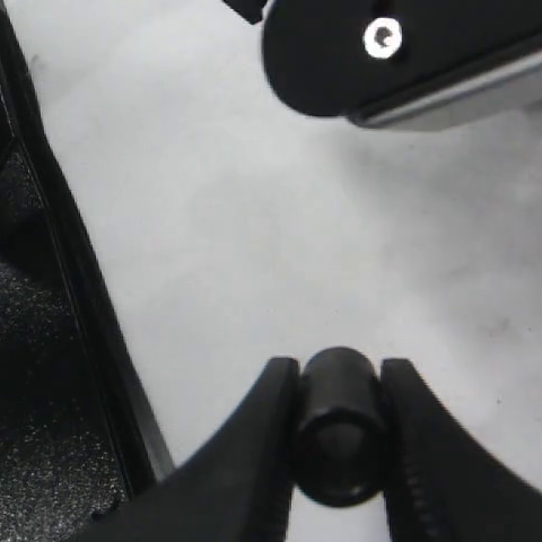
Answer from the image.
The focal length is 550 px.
In reality, the black sleeve is 0.6in wide.
